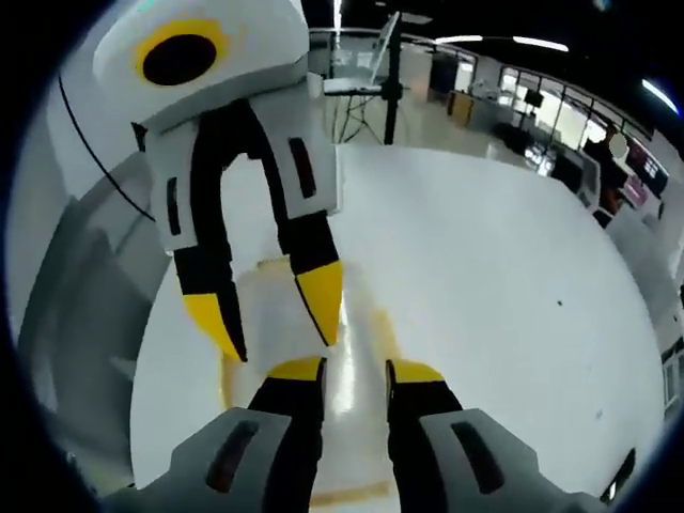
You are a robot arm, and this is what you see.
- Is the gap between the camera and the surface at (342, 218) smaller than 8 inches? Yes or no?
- no
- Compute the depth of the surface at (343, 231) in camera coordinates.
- roughly 12.1 inches
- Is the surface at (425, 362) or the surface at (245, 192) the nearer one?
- the surface at (425, 362)
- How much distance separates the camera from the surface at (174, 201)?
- roughly 3.1 inches
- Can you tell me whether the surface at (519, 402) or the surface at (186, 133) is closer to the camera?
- the surface at (186, 133)
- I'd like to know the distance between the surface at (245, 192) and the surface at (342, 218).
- roughly 7.9 inches
